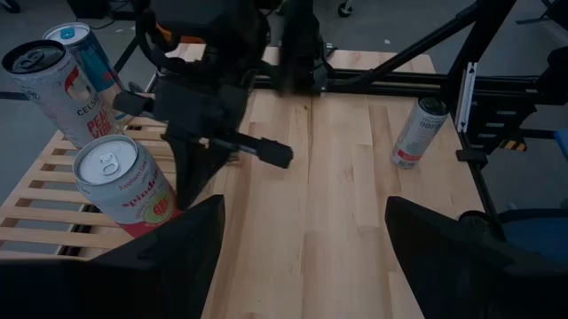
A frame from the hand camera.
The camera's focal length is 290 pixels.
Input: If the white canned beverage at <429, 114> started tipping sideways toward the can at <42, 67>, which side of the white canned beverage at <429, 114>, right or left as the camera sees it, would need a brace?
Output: Left.
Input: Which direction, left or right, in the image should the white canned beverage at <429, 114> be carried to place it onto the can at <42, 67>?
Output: Left.
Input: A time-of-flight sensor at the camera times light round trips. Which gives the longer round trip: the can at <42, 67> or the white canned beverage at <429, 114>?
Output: The white canned beverage.
